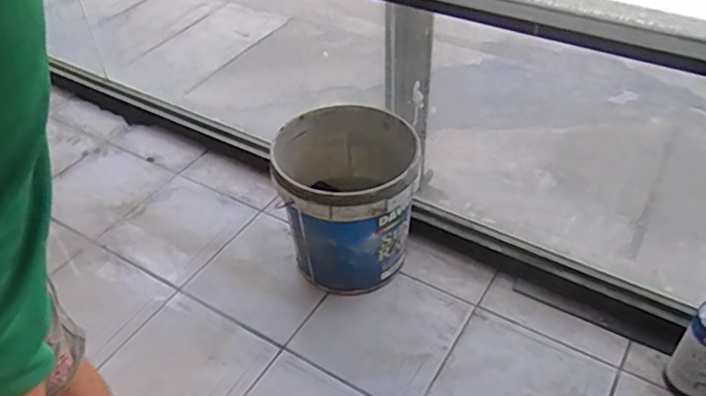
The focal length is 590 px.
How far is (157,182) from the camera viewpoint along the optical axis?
1753 millimetres

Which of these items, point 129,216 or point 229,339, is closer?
point 229,339

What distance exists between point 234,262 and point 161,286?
0.19m

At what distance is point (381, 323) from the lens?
130.5 cm

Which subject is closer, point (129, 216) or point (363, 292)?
point (363, 292)

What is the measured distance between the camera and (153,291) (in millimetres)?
1385

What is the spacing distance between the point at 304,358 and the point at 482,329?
15.11 inches

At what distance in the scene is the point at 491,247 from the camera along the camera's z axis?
1403 mm

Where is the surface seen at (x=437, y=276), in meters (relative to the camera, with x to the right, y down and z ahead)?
(0.199, 0.185, 1.406)

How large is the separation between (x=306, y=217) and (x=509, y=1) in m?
0.57

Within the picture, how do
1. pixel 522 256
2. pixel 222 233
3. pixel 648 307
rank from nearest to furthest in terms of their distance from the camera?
pixel 648 307 → pixel 522 256 → pixel 222 233

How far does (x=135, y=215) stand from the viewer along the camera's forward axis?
1685mm

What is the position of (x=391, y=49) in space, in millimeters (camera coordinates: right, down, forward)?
(83, -324, 1288)

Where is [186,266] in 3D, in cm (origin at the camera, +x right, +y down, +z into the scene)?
(-42.9, 17.6, 153.2)

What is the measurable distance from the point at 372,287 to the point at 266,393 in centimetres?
33.0

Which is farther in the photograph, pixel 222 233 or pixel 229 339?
pixel 222 233

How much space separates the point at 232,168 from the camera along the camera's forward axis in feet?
5.79

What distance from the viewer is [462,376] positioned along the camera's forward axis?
3.903 feet

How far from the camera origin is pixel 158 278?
56.08 inches

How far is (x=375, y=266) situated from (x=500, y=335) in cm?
30.3

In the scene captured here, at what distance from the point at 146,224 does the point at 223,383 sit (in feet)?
2.07

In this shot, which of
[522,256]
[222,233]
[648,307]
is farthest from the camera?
[222,233]

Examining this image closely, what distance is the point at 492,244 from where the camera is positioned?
1.40 meters
